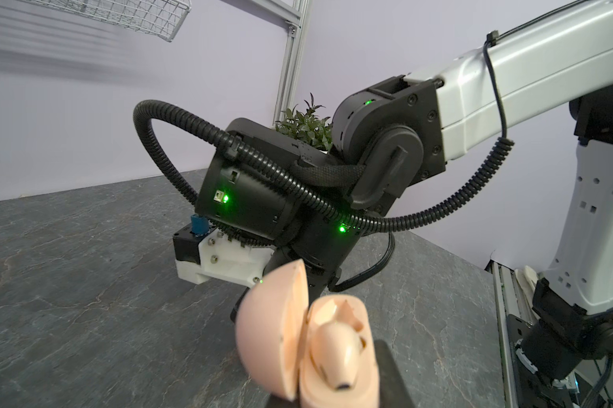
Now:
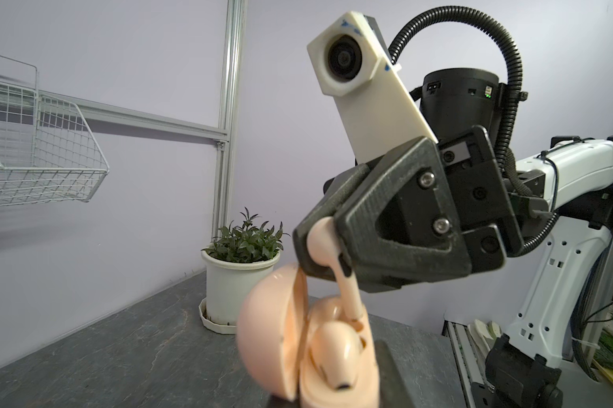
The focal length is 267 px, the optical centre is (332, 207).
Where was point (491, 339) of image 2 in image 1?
[535, 283]
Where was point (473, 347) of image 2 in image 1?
[516, 289]
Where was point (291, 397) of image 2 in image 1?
on the gripper
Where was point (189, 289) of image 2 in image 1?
hidden
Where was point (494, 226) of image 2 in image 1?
moved
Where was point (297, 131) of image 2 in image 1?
[377, 23]
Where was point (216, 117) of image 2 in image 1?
out of view
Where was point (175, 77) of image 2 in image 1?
out of view
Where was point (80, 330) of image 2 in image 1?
[159, 175]
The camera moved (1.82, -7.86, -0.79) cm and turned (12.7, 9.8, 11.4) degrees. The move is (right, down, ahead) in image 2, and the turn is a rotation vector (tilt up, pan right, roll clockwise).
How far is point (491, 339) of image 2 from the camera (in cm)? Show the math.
Same point in image 1: (535, 283)
Lens distortion: small, but non-square pixels can throw off triangulation
Depth by eye ≈ 62.4 cm
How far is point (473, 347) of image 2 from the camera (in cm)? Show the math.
Same point in image 1: (516, 289)
Lens distortion: small, but non-square pixels can throw off triangulation
Depth by eye ≈ 63.2 cm
